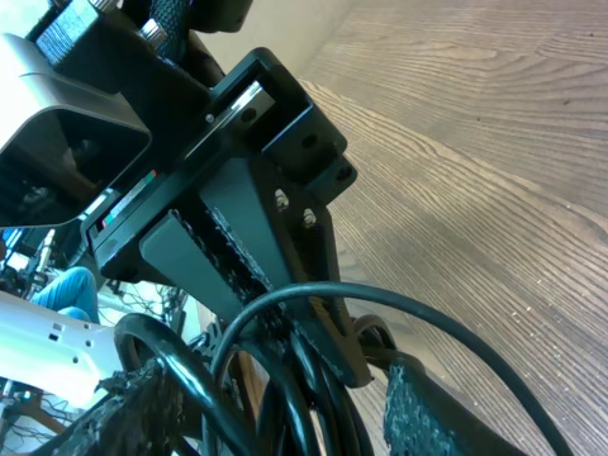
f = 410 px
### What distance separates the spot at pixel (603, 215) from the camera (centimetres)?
30.8 cm

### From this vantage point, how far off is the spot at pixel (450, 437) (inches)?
2.4 in

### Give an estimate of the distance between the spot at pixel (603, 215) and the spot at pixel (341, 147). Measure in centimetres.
24.7 cm

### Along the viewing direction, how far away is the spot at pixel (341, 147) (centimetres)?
17.1 cm

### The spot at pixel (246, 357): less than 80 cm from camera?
yes

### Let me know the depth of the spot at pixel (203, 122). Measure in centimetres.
14.4 cm

